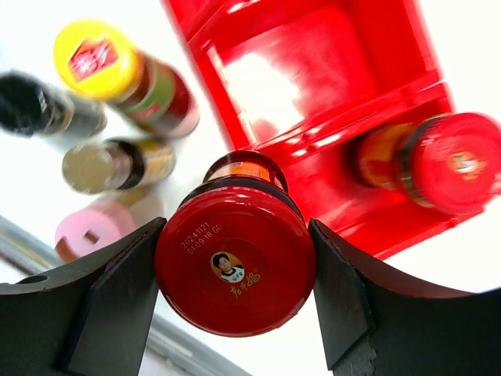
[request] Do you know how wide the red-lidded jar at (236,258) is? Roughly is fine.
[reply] Approximately 6 centimeters
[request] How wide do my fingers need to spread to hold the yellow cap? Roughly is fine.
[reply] Approximately 3 centimeters
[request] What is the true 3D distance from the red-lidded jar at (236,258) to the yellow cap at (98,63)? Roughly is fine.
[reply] Approximately 10 centimeters
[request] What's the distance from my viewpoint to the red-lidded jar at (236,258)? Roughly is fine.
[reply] Approximately 12 centimeters
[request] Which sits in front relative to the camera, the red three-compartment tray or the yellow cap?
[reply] The yellow cap
